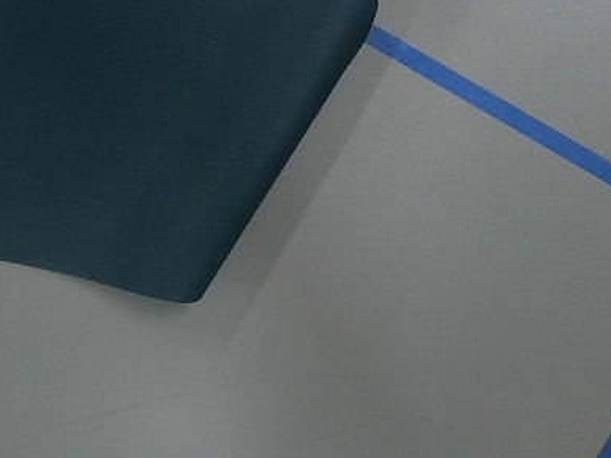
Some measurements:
Report the depth value at the surface at [455, 2].
A. 35.4cm
B. 19.1cm
A.
I'm wondering how far the surface at [572, 116] is from the surface at [19, 176].
A. 27.9cm
B. 51.8cm
A.
From the camera, how far is the surface at [515, 403]?
A. 77.9cm
B. 38.3cm
C. 323.3cm
D. 158.7cm
B.
Please report the distance between the lens and the surface at [572, 116].
A. 68.8cm
B. 36.0cm
C. 131.6cm
B.
How far is the surface at [471, 41] from where the picture was taken?
A. 35.6cm
B. 63.8cm
A.
Need depth of the surface at [357, 239] from the camera.
A. 37.3cm
B. 62.9cm
C. 179.2cm
D. 106.2cm
A.
How far into the scene is the surface at [19, 176], counting from the camera?
A. 56.5cm
B. 36.9cm
C. 86.6cm
D. 132.7cm
B.
Can you measure the surface at [515, 403] to the surface at [471, 41]?
A. 18.8cm
B. 5.6cm
C. 10.2cm
A.
